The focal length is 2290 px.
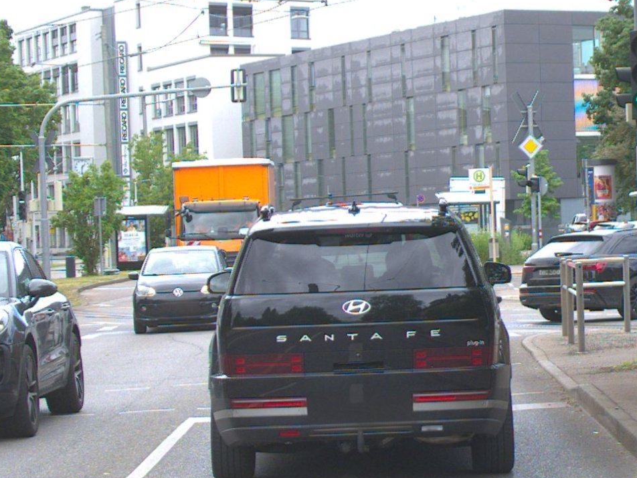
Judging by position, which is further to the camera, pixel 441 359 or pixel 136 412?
pixel 136 412

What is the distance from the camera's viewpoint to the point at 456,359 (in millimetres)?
13061

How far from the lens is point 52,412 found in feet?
60.8

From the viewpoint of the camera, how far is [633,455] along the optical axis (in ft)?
50.1

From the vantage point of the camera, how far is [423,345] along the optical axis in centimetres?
1312

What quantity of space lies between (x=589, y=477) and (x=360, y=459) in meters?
1.75

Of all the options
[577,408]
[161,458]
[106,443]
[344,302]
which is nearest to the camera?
[344,302]

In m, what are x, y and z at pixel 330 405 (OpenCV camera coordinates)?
(0.07, 0.95, 13.19)

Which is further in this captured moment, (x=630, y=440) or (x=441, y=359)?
(x=630, y=440)

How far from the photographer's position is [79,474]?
15.2m

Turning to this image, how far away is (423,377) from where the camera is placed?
13.2 meters

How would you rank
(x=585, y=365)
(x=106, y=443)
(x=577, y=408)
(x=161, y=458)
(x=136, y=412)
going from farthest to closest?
(x=585, y=365)
(x=136, y=412)
(x=577, y=408)
(x=106, y=443)
(x=161, y=458)

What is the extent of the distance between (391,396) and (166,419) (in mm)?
6454

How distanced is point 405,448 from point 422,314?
105 cm

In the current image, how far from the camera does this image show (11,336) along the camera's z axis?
59.9 feet

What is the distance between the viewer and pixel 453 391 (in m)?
13.1

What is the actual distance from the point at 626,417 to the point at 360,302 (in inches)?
178

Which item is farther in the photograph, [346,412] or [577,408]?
[577,408]

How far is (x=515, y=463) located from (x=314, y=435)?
1.24 m

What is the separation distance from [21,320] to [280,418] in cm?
568

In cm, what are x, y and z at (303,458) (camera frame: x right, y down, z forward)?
(-9, 134, 1404)

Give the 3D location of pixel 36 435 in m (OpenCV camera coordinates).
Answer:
(-2.26, 1.56, 18.48)

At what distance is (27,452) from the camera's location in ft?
55.5
